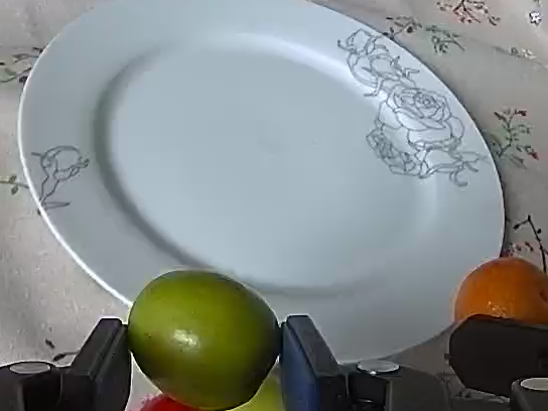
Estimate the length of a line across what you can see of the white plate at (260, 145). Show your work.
True span ≈ 20.5 cm
Opposite edges: (20, 98), (505, 228)
Span in the image = √((505 - 20)² + (228 - 98)²) = 502 px
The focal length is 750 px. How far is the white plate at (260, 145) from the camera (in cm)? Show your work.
Depth = focal length × true span / span in the image = 750 × 20.5 / 502 = 30.6 cm
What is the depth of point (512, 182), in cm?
33.1
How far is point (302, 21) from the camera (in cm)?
36.7
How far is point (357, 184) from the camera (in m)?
0.309
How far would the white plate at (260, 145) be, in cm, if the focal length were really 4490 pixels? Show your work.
Depth = focal length × true span / span in the image = 4490 × 20.5 / 502 = 183.4 cm
